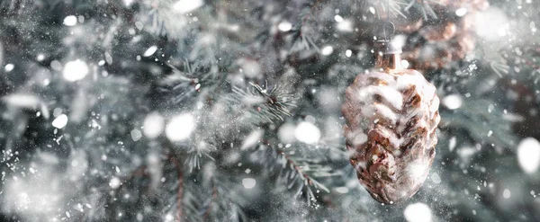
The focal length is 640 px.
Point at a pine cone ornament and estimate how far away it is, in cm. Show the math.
Position in the image: (391, 128)
Edge pixels: (387, 41), (392, 201)
Apparent span = sqrt((392 - 387)^2 + (201 - 41)^2) = 160 px
True span: about 9.0 cm
Depth = focal length * true span / apparent span = 640 * 9.0 / 160 = 36.0 cm
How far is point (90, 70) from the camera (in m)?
0.414
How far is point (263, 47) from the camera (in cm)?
41.0
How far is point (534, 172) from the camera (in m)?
0.447
